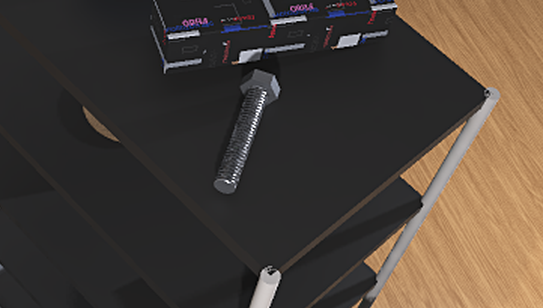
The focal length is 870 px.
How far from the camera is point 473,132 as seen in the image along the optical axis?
73.4 cm

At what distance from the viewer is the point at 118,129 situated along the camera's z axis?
622 millimetres

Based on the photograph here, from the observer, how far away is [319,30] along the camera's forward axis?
67.5 centimetres

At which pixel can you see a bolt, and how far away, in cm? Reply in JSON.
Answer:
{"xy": [245, 126], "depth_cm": 61.6}

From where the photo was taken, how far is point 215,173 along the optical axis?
0.611 m

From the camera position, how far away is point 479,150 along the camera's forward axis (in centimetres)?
236.5

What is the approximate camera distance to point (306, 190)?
2.022 ft

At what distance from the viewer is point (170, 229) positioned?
0.766 m

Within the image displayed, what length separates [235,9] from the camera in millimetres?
651
